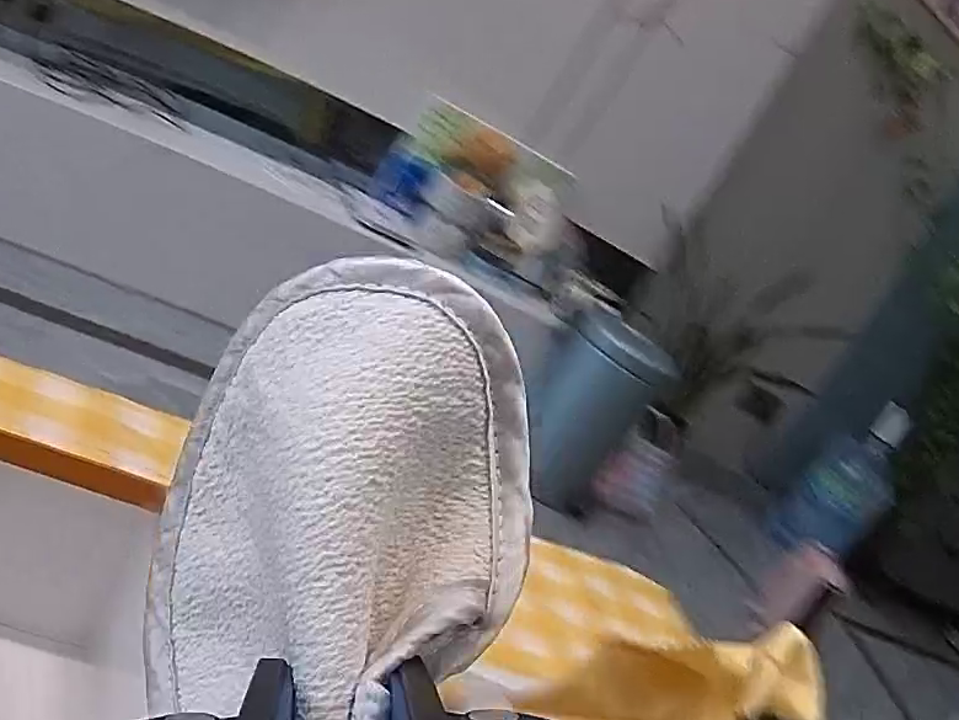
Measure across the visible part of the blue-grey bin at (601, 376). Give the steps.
Actual size: about 20.9 cm
Opposite edges: (544, 378), (621, 441)
Size in pixels = sqrt((621 - 544)^2 + (441 - 378)^2) = 99 px
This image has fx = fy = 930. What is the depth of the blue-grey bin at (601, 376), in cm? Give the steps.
Distance = focal length * actual size / size in pixels = 930 * 20.9 / 99 = 196.3 cm
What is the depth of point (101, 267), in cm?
172.4
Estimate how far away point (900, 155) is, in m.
2.120
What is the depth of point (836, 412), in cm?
259.2
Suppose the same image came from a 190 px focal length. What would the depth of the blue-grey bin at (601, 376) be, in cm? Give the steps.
Distance = focal length * actual size / size in pixels = 190 * 20.9 / 99 = 40.1 cm
